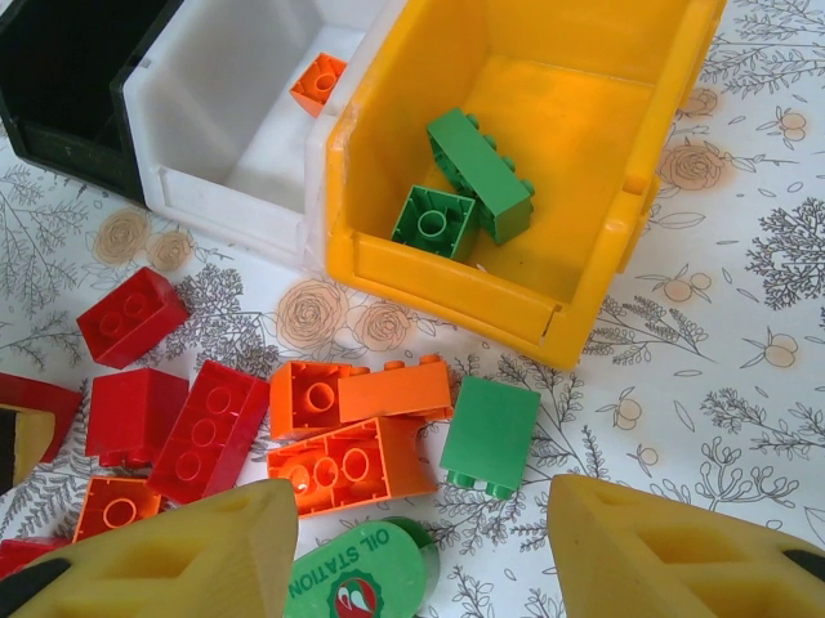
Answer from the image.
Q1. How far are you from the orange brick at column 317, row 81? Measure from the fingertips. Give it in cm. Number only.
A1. 26.4

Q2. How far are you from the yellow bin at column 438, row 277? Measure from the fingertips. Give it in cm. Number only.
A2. 12.9

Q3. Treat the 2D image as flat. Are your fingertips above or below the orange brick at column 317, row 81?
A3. below

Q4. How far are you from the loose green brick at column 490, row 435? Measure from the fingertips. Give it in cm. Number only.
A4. 10.7

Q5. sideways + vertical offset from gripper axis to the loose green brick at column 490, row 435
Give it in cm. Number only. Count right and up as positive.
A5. (2.8, -5.6)

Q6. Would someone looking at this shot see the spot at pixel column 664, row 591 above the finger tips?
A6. no

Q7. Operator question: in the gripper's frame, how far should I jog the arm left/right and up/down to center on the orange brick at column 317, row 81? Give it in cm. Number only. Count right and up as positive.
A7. (-5.6, 6.8)

